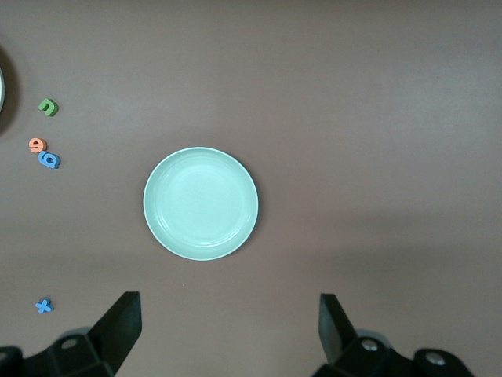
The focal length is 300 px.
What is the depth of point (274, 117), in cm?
52.5
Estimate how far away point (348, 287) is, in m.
0.561
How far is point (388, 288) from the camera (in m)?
0.560
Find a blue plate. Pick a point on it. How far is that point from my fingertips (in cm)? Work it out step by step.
Where the fingertips would meet: pixel (233, 300), depth: about 16.4 cm
Blue plate: pixel (201, 195), depth: about 54.0 cm
Ahead = object depth - fingertip depth = 54.0 - 16.4 = 37.6 cm
Right of the fingertips: about -8.1 cm
Down from the fingertips: about -4.9 cm
Straight-line distance = sqrt(ahead^2 + right^2 + down^2) = sqrt(37.6^2 + (-8.1)^2 + (-4.9)^2) = 38.8 cm
